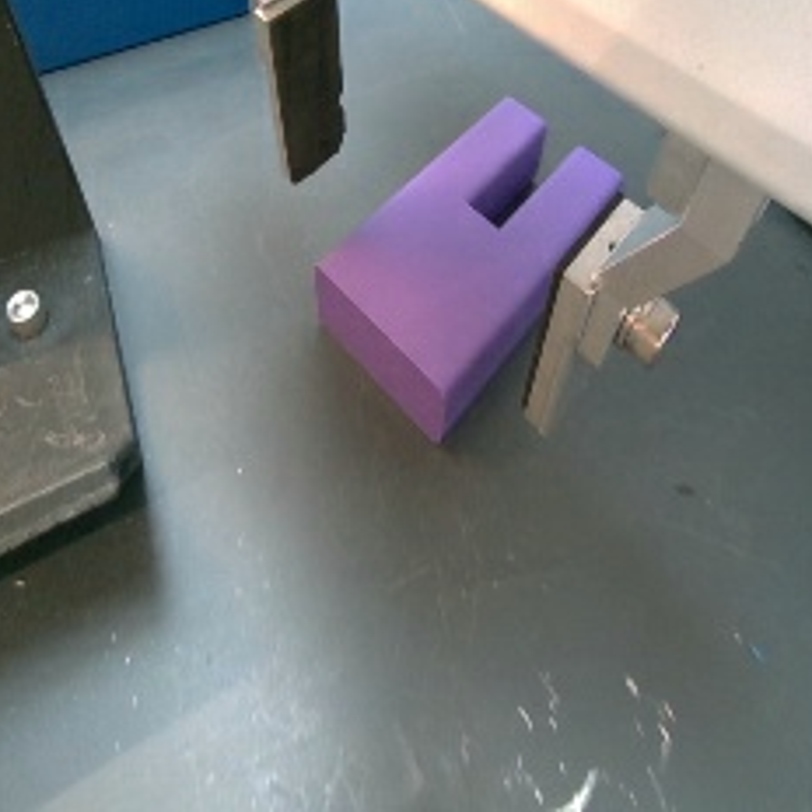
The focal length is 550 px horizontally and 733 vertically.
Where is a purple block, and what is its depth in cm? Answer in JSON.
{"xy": [428, 295], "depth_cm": 16.2}
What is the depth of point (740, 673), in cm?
13.5
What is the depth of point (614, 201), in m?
0.192
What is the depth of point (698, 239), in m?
0.088
